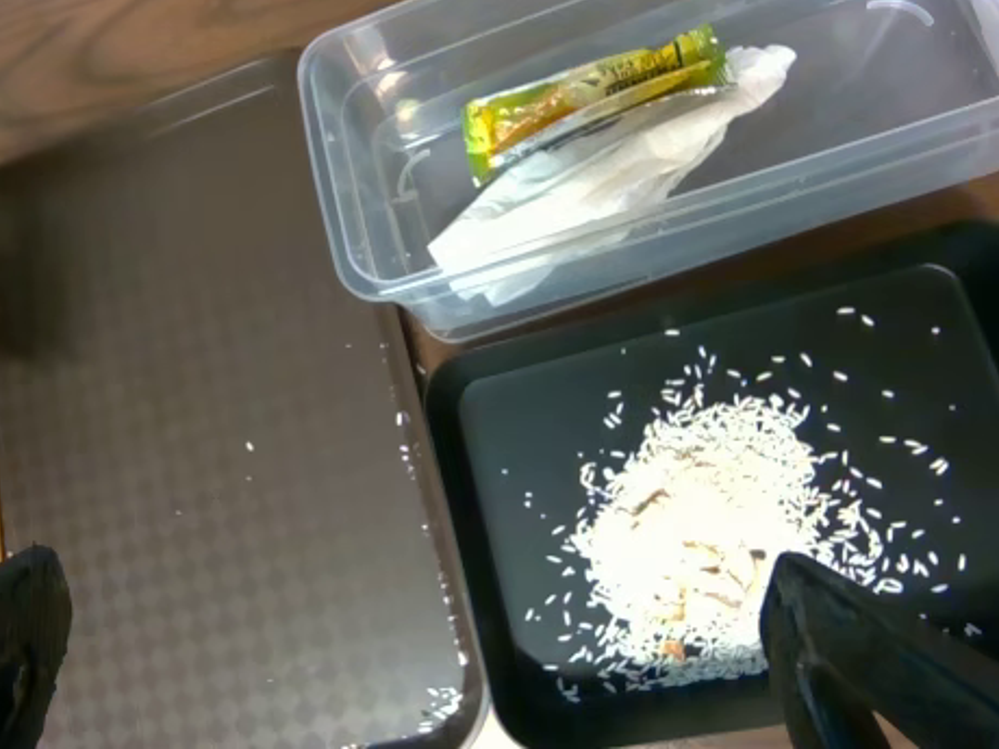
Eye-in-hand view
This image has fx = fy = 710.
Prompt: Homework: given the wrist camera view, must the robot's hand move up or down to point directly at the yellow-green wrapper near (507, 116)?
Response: Up

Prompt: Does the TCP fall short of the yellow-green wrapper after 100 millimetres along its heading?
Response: Yes

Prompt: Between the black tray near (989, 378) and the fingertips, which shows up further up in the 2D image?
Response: The black tray near (989, 378)

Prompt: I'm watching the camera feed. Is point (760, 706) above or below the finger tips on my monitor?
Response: Below

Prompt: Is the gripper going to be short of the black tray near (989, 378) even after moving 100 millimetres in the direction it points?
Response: Yes

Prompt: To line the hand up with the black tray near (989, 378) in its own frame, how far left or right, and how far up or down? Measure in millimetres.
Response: Right 266 millimetres, down 72 millimetres

